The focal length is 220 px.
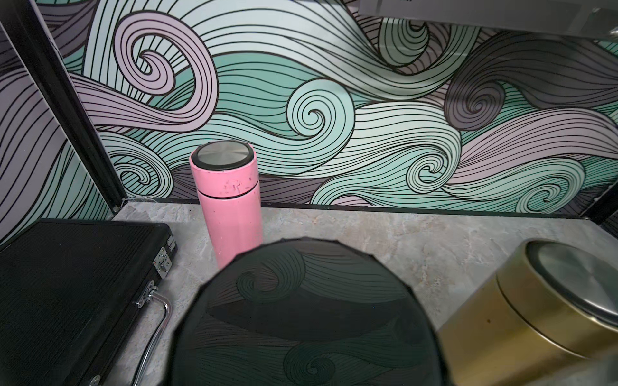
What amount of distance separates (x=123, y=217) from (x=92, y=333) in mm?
276

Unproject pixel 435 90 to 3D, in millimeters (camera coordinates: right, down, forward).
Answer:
(247, -189, 409)

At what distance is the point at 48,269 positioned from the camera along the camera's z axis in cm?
28.2

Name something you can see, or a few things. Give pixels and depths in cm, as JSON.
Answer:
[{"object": "pink thermos", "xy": [230, 200], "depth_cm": 21.2}]

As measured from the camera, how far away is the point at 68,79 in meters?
0.373

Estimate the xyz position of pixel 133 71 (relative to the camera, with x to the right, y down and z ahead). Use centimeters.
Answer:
(-29.7, -20.3, 37.5)

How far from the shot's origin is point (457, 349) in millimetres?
191

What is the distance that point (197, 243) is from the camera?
41.0cm

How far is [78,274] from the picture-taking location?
280mm

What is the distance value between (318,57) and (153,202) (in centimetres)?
47.3

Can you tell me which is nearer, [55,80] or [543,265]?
[543,265]

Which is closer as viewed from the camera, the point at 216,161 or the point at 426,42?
the point at 216,161

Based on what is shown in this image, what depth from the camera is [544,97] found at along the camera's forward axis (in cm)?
41.8

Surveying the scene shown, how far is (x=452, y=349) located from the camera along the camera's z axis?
0.197 metres

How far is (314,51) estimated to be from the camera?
0.369m

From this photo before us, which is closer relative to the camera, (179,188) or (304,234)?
(304,234)

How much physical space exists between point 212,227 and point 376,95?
36.3cm

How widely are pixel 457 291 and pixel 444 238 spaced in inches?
4.80
